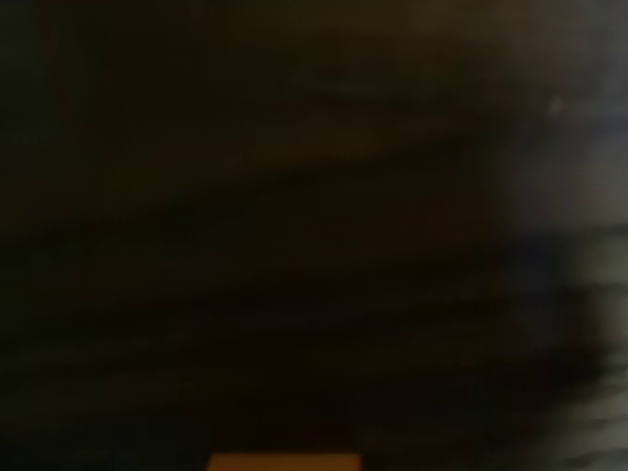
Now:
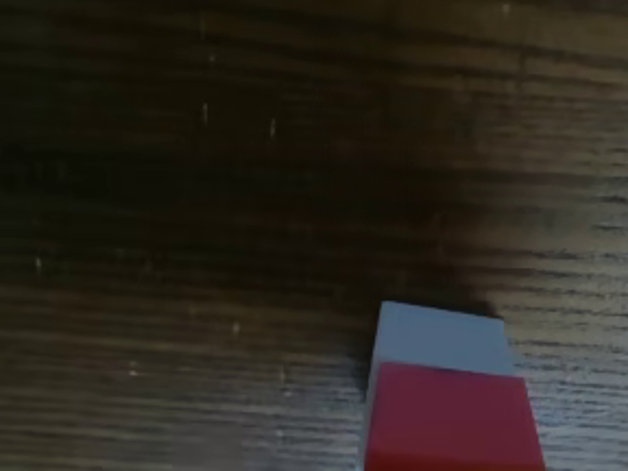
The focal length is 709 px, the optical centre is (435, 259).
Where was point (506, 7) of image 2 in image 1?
out of view
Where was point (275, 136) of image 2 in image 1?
out of view
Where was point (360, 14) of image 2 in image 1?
out of view
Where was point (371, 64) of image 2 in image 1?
out of view
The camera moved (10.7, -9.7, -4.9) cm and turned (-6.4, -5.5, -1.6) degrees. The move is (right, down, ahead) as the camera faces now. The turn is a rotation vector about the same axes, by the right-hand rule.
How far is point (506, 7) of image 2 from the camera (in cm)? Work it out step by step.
Same point in image 1: out of view, so can't triangulate
Depth by eye ~ 13.1 cm
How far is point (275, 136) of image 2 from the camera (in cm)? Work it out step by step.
Same point in image 1: out of view, so can't triangulate
Depth by eye ~ 13.7 cm
